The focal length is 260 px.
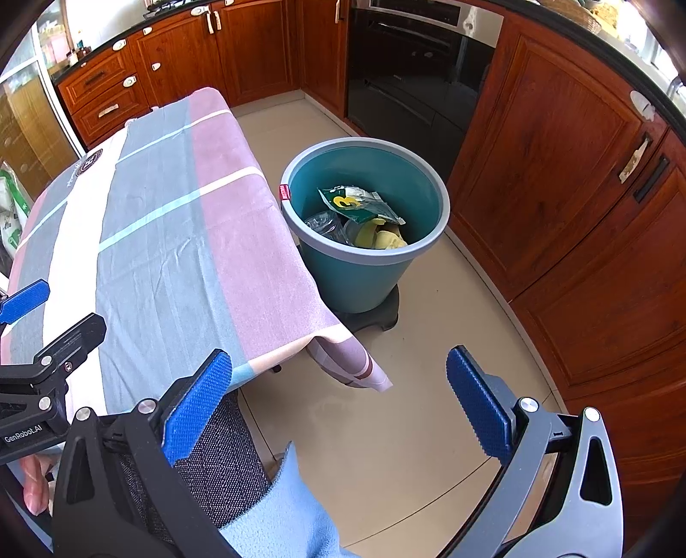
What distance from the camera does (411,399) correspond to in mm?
611

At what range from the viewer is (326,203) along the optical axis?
1.322ft

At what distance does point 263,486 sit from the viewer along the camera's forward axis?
0.186 m

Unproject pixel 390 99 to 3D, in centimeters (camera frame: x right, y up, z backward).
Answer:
(16.8, 57.5, -70.5)

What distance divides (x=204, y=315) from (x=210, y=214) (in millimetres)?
110

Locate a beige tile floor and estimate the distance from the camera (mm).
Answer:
(412,412), 596 mm

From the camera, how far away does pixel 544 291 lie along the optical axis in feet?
1.638

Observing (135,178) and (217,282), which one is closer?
(217,282)

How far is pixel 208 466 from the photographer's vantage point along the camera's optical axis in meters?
0.173

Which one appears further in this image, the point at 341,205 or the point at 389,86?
the point at 389,86

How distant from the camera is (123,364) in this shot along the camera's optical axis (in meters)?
0.167

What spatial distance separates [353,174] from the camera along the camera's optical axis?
0.447 meters

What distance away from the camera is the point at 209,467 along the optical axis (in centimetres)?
17.3

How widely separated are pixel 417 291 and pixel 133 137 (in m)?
0.819

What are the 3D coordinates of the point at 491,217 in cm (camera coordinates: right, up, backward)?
(39.4, 15.2, -58.7)

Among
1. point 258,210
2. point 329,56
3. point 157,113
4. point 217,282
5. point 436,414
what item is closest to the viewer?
point 217,282

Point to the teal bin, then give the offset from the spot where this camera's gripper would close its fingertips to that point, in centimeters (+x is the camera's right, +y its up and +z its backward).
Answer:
[365,275], offset (3.3, 3.8, -22.2)

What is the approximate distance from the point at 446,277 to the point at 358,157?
51.4 centimetres

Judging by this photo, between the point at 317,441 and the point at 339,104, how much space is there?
123.6cm
